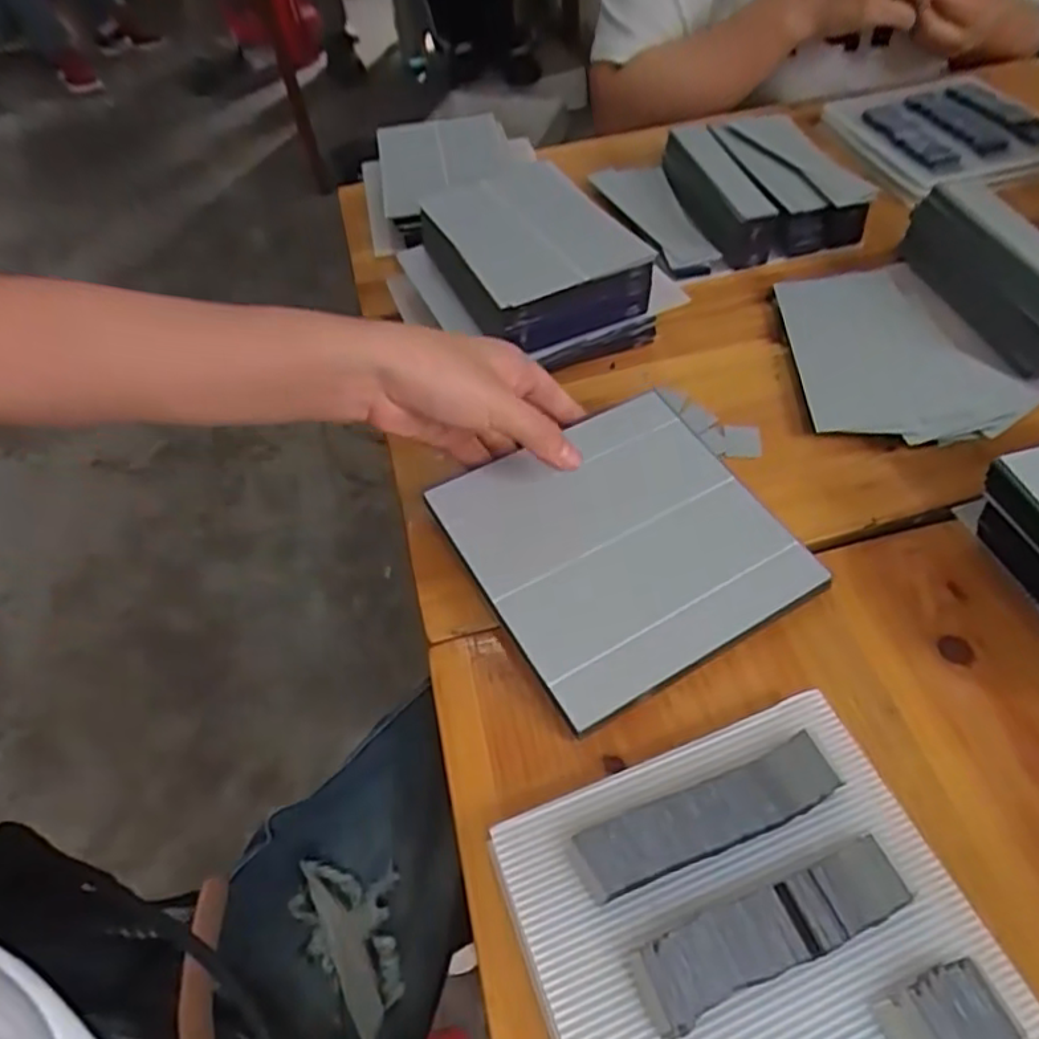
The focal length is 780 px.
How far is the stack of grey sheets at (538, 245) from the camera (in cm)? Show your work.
Endpoints: (465, 310), (645, 242)
Physical size ≈ 13.3 cm
Size in the image = sqrt((645 - 465)^2 + (310 - 242)^2) = 192 px
Distance from the camera = focal length * physical size / size in the image = 780 * 13.3 / 192 = 54.0 cm
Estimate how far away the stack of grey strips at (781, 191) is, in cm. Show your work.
Endpoints: (672, 191), (876, 191)
Physical size ≈ 16.3 cm
Size in the image = 876 - 672 = 204 px
Distance from the camera = focal length * physical size / size in the image = 780 * 16.3 / 204 = 62.3 cm
